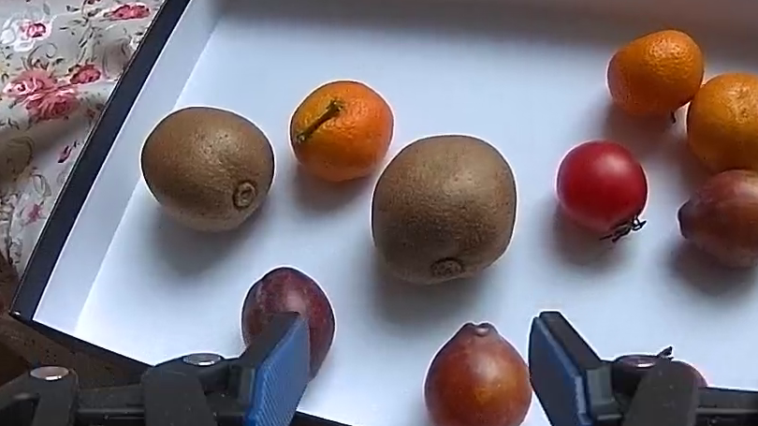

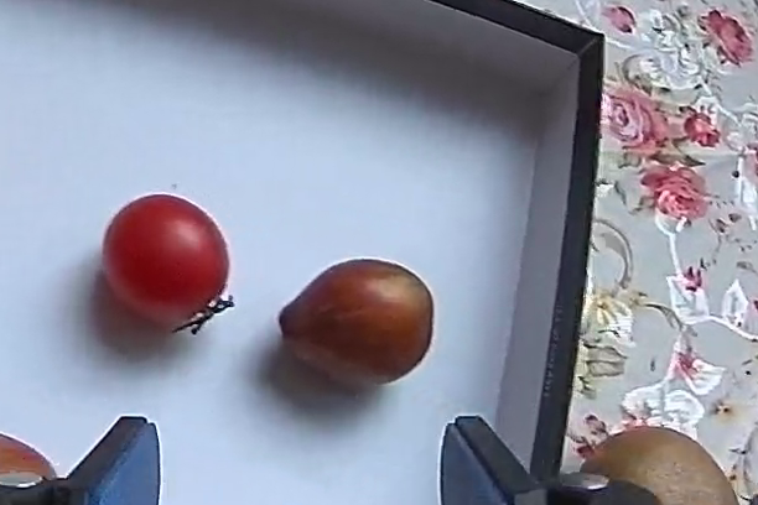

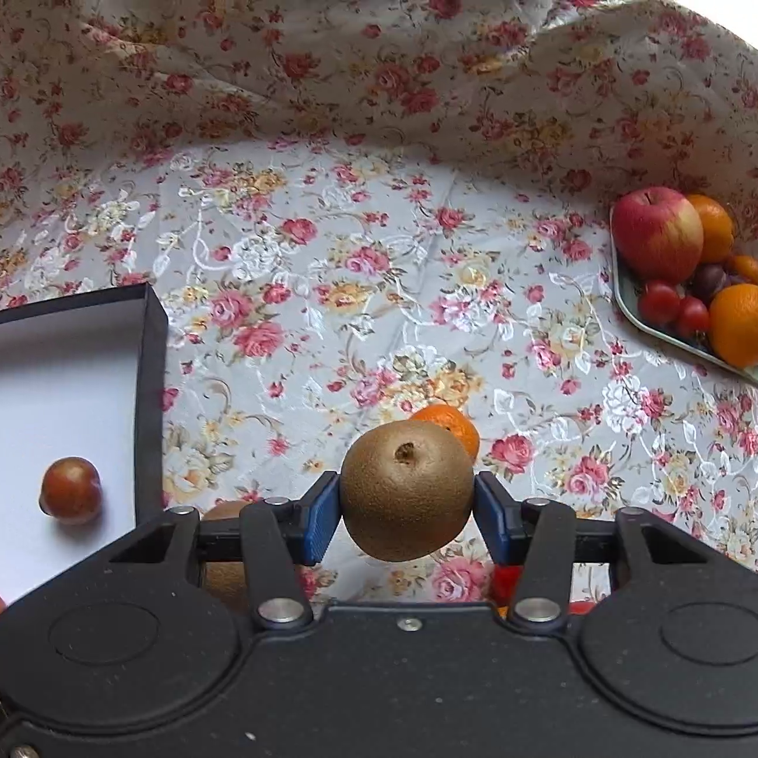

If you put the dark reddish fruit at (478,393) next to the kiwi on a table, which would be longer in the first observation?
The kiwi
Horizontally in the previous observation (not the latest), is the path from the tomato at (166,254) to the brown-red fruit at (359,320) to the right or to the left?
Right
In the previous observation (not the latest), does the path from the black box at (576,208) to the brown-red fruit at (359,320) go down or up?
Down
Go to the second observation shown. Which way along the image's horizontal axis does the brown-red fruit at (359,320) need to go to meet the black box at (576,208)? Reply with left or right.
Right
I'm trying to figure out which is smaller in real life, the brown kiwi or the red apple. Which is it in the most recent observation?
The brown kiwi
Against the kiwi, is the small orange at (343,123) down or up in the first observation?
Up
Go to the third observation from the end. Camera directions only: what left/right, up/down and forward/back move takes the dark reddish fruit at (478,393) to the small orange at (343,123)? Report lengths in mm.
Left 49 mm, up 90 mm and forward 61 mm
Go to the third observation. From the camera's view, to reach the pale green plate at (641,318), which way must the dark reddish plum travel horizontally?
Right
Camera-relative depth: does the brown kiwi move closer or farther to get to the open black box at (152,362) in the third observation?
Farther
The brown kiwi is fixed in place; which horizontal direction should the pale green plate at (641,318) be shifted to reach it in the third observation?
Left
